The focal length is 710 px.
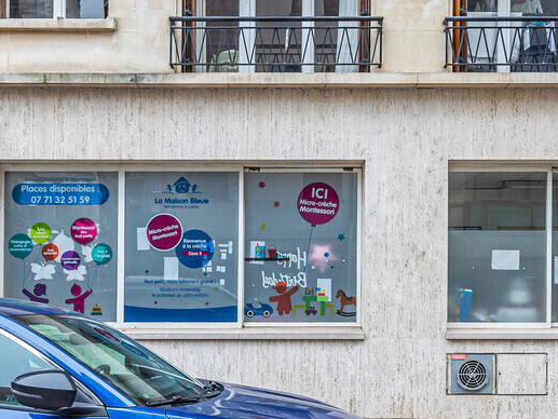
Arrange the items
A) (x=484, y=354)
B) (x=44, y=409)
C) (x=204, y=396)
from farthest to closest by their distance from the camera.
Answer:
(x=484, y=354) > (x=204, y=396) > (x=44, y=409)

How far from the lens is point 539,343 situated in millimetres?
7943

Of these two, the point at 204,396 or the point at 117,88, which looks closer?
the point at 204,396

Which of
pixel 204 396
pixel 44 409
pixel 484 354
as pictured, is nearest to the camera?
pixel 44 409

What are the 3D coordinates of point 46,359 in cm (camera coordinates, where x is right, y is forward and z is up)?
(-116, 361, -75)

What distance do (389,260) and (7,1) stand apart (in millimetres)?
5488

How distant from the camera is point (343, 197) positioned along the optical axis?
28.1 feet

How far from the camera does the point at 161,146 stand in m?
8.42

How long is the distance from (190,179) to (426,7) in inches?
136

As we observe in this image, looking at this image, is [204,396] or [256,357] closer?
[204,396]

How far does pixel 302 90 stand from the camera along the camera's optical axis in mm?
8290

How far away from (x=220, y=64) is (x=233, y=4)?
936mm

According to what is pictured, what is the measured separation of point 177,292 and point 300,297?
148 cm

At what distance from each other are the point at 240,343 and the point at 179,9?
157 inches

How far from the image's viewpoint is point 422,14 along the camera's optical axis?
8307 millimetres

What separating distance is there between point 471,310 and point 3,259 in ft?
18.5

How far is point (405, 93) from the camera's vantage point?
819cm

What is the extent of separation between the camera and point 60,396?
132 inches

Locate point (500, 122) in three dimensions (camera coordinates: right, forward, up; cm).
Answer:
(257, 810, 101)

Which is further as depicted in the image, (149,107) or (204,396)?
(149,107)

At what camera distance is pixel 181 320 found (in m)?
8.58

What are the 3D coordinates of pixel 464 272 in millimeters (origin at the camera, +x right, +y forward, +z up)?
(2240, 8372, -759)

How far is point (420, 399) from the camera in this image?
26.2 feet
